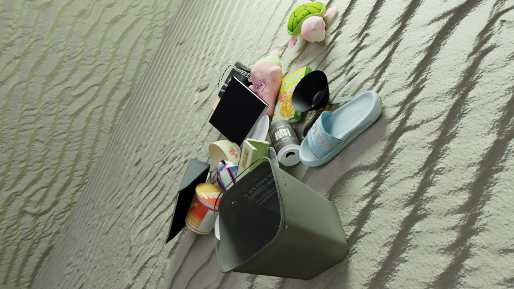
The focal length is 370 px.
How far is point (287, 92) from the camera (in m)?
1.089
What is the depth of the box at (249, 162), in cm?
102.6
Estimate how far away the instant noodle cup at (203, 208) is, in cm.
117.5
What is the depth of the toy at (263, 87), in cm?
120.7
